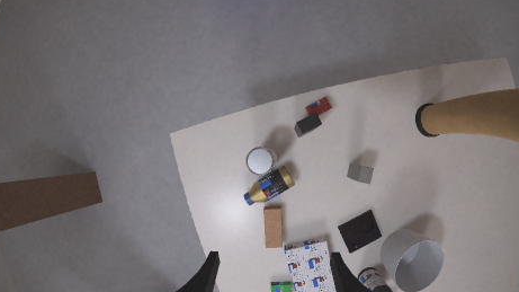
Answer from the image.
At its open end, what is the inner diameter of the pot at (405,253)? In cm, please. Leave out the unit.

13.6

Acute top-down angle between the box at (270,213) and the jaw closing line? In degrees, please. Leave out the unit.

87

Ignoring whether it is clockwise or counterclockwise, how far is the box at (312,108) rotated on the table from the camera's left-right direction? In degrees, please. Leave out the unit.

29

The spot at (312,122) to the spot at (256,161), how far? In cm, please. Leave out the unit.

12.5

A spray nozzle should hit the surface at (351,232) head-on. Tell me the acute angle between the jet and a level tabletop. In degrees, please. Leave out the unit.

90

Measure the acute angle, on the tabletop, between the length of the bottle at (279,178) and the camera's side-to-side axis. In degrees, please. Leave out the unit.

31

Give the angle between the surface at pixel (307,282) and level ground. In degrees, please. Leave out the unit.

0

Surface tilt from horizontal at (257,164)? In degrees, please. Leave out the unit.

0

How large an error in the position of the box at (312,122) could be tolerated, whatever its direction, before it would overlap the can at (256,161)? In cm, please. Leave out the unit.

6.5

